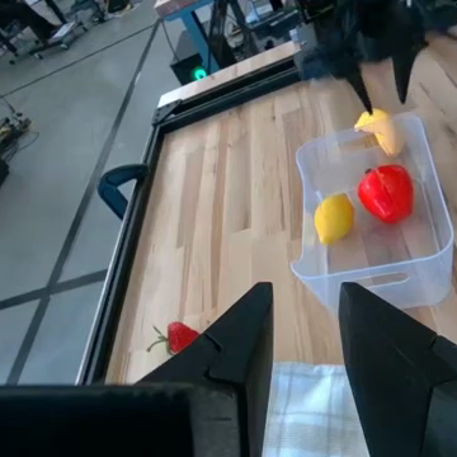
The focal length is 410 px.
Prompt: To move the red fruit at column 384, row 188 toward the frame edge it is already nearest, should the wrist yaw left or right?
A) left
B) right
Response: A) left

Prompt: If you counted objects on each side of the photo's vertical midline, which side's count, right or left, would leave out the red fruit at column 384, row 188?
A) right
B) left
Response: B) left

